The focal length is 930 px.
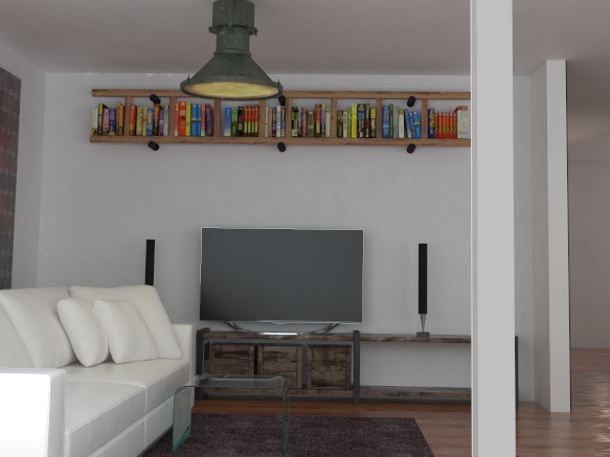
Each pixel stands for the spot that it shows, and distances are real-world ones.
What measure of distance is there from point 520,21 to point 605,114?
11.8 feet

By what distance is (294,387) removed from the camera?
22.6 feet

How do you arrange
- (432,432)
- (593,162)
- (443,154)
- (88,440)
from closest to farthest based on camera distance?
1. (88,440)
2. (432,432)
3. (443,154)
4. (593,162)

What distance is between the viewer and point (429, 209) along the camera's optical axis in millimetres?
7215

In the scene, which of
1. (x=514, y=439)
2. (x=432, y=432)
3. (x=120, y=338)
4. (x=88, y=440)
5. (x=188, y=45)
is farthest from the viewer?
(x=188, y=45)

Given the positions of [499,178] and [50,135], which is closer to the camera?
[499,178]

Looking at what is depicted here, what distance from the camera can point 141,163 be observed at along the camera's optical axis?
731 centimetres

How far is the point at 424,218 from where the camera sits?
7.21m

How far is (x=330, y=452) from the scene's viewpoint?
4856mm

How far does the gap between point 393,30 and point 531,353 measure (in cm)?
278

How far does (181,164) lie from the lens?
24.0 ft

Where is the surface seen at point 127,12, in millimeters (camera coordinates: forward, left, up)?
(5596, 1086, 1322)

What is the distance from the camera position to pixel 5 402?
3000mm

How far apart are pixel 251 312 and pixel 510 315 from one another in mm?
4906

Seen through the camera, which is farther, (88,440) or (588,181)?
(588,181)

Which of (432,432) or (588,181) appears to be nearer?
(432,432)

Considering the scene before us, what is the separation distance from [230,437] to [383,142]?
2.81 metres

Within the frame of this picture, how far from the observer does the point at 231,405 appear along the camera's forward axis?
6637 mm

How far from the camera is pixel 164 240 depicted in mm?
7276

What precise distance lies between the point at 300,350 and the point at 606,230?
7.16 metres

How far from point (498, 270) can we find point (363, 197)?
5.02 m

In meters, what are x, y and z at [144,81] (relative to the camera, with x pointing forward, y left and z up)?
(7.34, 1.28, 1.18)

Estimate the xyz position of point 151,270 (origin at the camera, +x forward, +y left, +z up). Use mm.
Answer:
(7023, 1160, -314)
